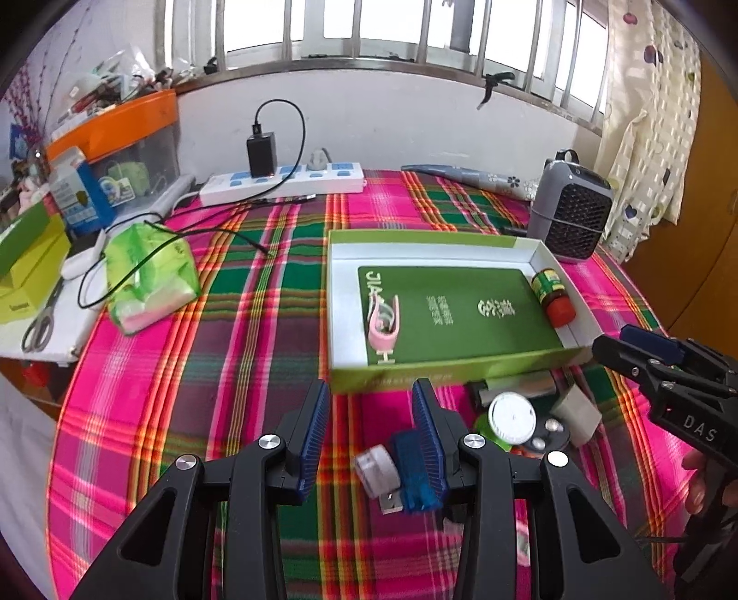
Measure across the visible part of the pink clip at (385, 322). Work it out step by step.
Actual span ≈ 2.3 cm
Edges: (369, 322), (399, 323)
Span in pixels = √((399 − 369)² + (323 − 322)²) = 30 px
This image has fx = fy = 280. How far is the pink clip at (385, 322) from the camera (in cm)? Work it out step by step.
Depth = focal length × actual span ÷ span in pixels = 280 × 2.3 ÷ 30 = 21.5 cm
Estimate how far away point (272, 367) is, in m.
0.197
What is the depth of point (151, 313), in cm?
19.7
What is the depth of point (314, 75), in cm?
40.9
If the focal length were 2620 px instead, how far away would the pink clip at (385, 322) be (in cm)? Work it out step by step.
Depth = focal length × actual span ÷ span in pixels = 2620 × 2.3 ÷ 30 = 200.9 cm
